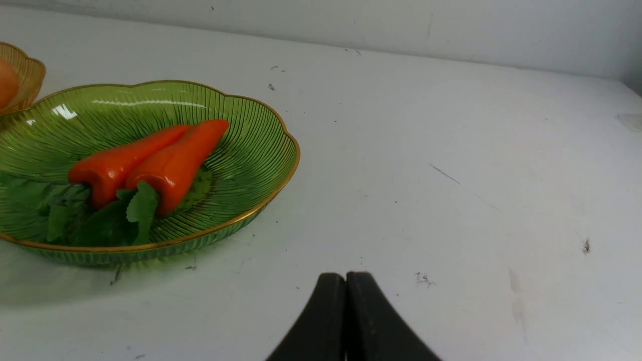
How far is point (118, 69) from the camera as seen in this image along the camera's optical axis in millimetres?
573

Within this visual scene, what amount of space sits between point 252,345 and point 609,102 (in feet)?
1.96

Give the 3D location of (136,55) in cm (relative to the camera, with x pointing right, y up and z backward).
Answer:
(-26.1, 18.0, -61.6)

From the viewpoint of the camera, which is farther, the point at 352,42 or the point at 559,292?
the point at 352,42

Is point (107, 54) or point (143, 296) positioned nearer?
point (143, 296)

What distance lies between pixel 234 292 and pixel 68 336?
0.10 meters

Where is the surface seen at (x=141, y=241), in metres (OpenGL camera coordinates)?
(-0.129, -0.036, -0.310)

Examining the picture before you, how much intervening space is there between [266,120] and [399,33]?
1.255 feet

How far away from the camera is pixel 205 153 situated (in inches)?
15.33

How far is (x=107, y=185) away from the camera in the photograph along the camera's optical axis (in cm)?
32.0

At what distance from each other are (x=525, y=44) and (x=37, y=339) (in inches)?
28.36

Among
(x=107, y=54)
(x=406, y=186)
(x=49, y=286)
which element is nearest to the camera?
(x=49, y=286)

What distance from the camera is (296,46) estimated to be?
27.88 inches

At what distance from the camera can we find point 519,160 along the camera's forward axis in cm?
48.1

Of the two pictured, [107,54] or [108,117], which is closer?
[108,117]

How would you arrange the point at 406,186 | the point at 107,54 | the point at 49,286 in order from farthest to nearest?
the point at 107,54, the point at 406,186, the point at 49,286

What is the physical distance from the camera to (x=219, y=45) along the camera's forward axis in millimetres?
682

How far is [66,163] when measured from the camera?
1.262 feet

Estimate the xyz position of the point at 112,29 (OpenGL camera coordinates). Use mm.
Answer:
(-328, 240, -688)

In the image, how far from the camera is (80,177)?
317mm

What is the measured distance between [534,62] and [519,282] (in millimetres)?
508

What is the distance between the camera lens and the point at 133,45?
2.107 ft

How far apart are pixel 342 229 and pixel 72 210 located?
19.5 centimetres
